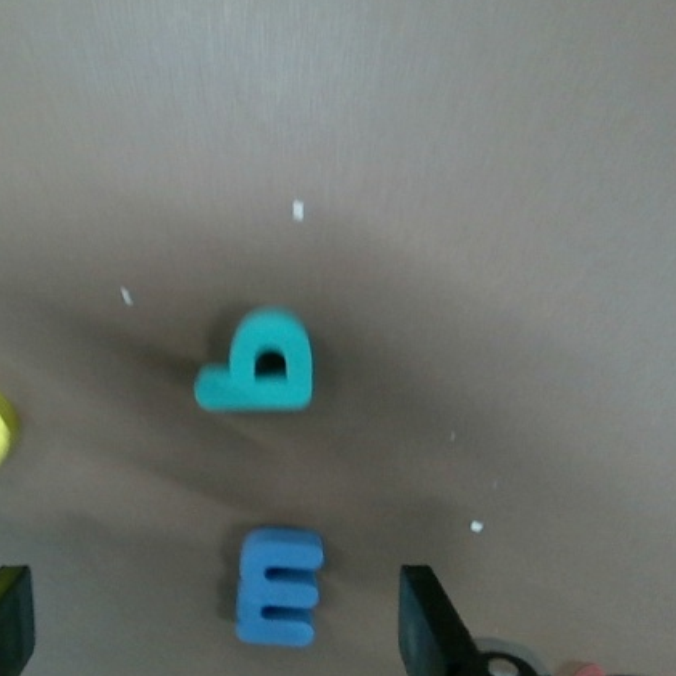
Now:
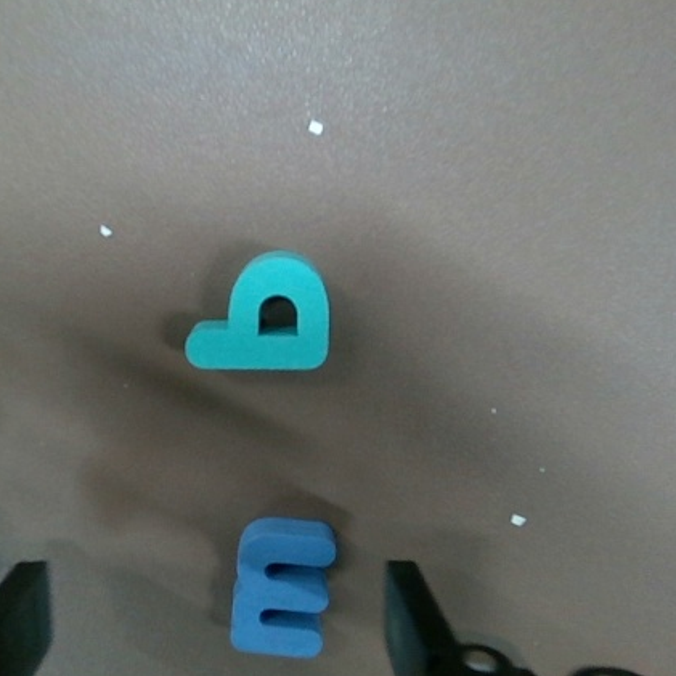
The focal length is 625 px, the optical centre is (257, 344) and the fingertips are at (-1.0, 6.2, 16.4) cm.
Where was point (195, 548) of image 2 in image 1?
[202, 555]
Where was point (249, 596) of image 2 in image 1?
[251, 595]
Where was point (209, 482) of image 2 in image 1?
[214, 499]
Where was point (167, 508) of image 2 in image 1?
[178, 522]
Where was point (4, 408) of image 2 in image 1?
[43, 443]
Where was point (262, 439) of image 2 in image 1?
[259, 463]
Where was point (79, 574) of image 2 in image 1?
[106, 578]
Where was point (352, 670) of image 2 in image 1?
[340, 654]
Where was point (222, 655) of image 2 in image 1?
[229, 646]
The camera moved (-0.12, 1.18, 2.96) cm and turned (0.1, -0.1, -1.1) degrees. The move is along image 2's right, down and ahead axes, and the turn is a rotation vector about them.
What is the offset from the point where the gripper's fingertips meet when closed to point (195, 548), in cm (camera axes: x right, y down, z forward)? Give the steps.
In image 1: (202, 555)
Lens distortion: small
With the camera's turn undone = (202, 555) rotated by (-0.1, 0.1, 1.1) degrees = (199, 555)
Disparity in y = 555 - 548 = 7 px, too small to triangulate
Depth ≈ 15.9 cm
Right of the camera = (x - centre x) · depth / focal length = (195 - 257) · 15.9 / 625 = -1.6 cm
Down from the camera = (y - centre y) · depth / focal length = (548 - 344) · 15.9 / 625 = 5.2 cm
Offset = (right, down, depth) - fingertips = (-1.6, 5.2, 15.9) - (-1.0, 6.2, 16.4) = (-0.6, -1.0, -0.5) cm
Is that point where the fingertips would close? maybe
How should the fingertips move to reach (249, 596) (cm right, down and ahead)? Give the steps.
In image 1: (251, 595)
Lens distortion: small
With the camera's turn undone = (251, 595) rotated by (-0.1, 0.1, 1.1) degrees = (247, 596)
Disparity in x = 247 - 249 = -2 px, too small to triangulate
Depth ≈ 15.7 cm
Right of the camera = (x - centre x) · depth / focal length = (249 - 257) · 15.7 / 625 = -0.2 cm
Down from the camera = (y - centre y) · depth / focal length = (596 - 344) · 15.7 / 625 = 6.3 cm
Offset = (right, down, depth) - fingertips = (-0.2, 6.3, 15.7) - (-1.0, 6.2, 16.4) = (0.8, 0.1, -0.7) cm
Is that point where the fingertips would close? yes
